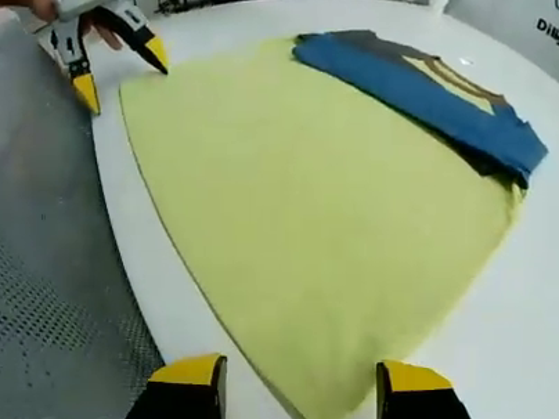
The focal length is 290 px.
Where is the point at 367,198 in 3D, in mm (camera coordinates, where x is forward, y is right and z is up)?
(185, 57, 8)

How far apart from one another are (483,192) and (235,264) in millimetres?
195

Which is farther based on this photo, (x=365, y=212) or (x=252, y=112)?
(x=252, y=112)

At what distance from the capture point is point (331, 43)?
0.338 m

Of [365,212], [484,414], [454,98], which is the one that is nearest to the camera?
[484,414]

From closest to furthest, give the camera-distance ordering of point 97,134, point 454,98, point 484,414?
point 484,414 < point 97,134 < point 454,98

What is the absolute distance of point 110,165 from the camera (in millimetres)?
203

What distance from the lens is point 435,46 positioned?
441 millimetres

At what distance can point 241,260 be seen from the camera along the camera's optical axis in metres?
0.155

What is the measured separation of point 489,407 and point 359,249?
121 mm

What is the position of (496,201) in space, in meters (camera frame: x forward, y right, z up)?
(0.188, 0.172, 0.009)

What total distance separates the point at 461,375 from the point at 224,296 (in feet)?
0.432

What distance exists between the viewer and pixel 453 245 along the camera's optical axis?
16.3cm

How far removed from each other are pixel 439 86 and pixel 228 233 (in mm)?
314

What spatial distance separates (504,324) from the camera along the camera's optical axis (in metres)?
0.128

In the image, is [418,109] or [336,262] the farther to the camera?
[418,109]

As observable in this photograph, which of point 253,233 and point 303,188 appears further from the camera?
point 303,188

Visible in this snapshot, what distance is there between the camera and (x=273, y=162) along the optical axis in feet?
0.666

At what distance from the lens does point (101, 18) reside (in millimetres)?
241

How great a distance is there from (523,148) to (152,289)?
363 mm

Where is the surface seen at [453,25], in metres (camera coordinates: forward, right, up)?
(0.656, 0.521, 0.583)

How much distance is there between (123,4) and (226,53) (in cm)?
15.2

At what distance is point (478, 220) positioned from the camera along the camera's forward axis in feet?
0.577
